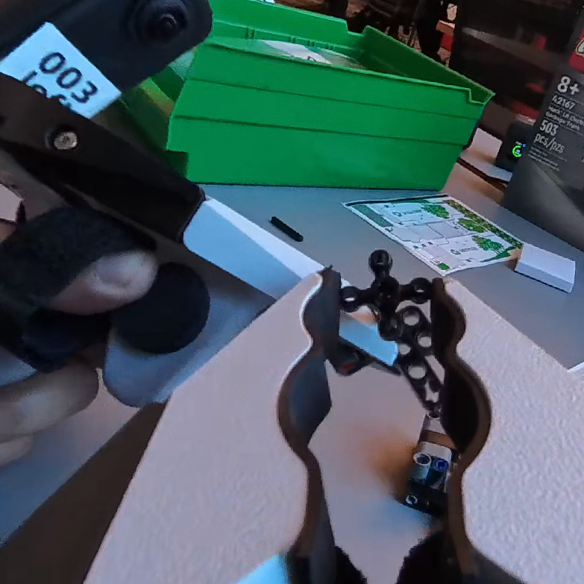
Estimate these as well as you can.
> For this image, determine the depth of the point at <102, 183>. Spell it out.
seventeen centimetres
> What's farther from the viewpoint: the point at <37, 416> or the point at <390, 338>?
the point at <37, 416>
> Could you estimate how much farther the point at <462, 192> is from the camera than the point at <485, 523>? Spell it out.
fifty-four centimetres
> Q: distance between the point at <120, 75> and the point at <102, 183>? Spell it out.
nine centimetres
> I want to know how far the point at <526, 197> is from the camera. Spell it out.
fifty-eight centimetres
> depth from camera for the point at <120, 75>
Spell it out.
twenty-five centimetres
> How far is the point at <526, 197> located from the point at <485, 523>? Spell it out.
fifty-seven centimetres
